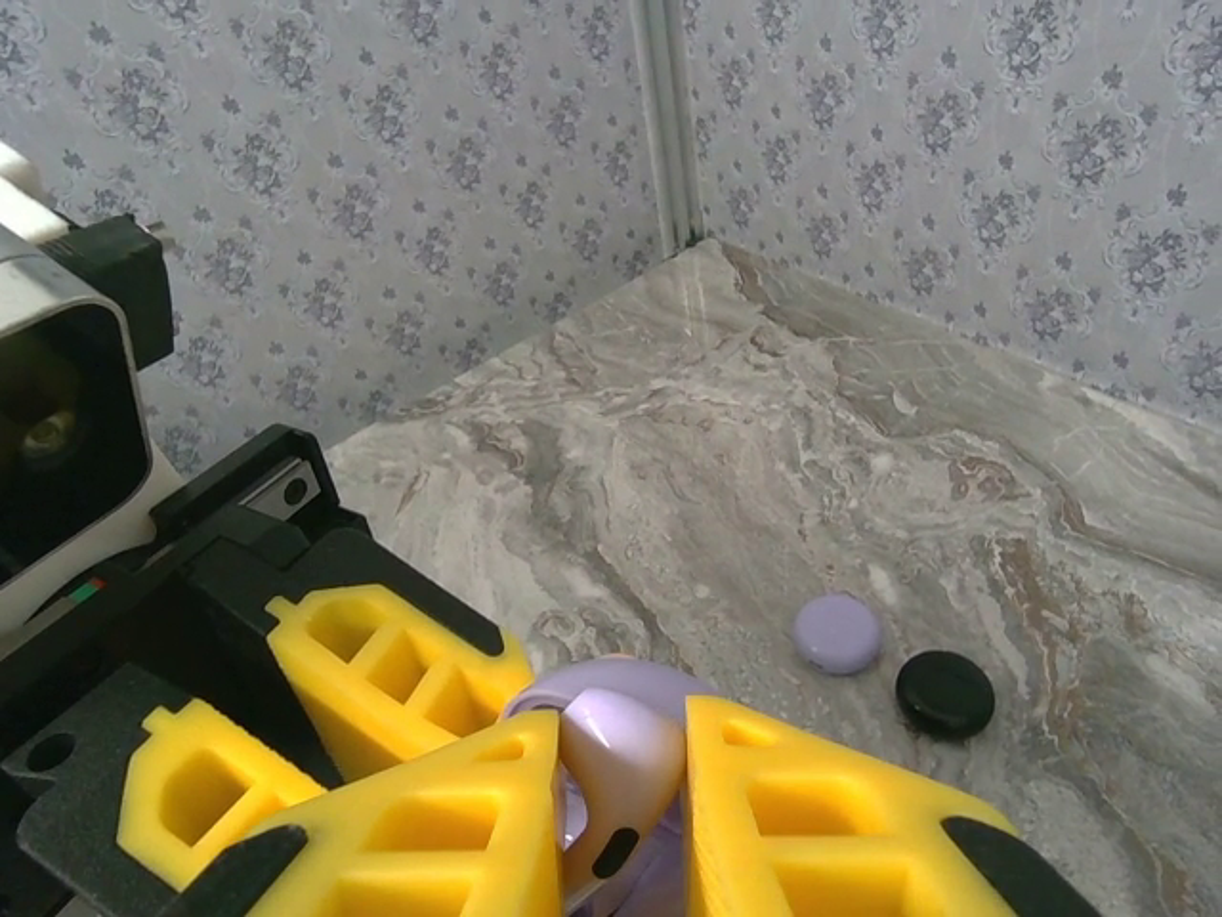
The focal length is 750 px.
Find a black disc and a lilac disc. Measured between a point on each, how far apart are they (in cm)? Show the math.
Black disc: pixel (946, 692), depth ≈ 39.2 cm
Lilac disc: pixel (837, 631), depth ≈ 43.2 cm
Offset across the image ≈ 5.2 cm
Depth offset = 43.2 - 39.2 = 4.0 cm
Total distance = √(offset across the image² + depth offset²) = √(5.2² + 4.0²) = 6.6 cm
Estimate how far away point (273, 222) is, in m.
0.627
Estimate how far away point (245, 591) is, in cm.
12.6
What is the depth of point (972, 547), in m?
0.480
